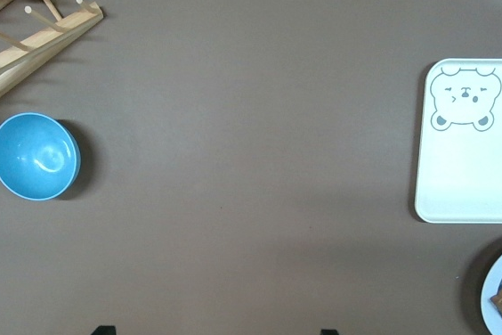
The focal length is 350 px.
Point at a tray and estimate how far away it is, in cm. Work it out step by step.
Location: (470, 167)
Edges: (468, 59), (468, 222)
Size in pixels = 222 − 59 = 163 px
Physical size ≈ 26.9 cm
Depth = focal length × physical size ÷ size in pixels = 350 × 26.9 ÷ 163 = 57.8 cm
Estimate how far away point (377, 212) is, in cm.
59.5
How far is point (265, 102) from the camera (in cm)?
56.7
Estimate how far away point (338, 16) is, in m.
0.546
